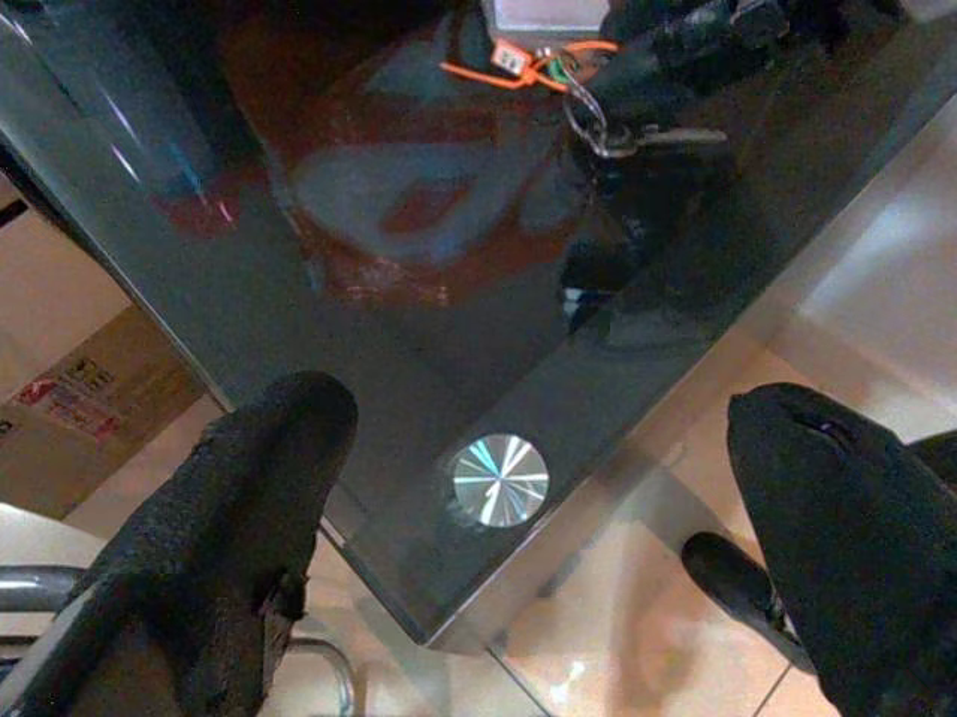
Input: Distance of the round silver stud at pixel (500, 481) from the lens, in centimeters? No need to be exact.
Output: 19 cm
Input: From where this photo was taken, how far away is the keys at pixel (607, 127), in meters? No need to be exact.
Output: 0.25 m
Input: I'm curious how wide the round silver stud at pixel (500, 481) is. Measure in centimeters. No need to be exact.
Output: 3 cm
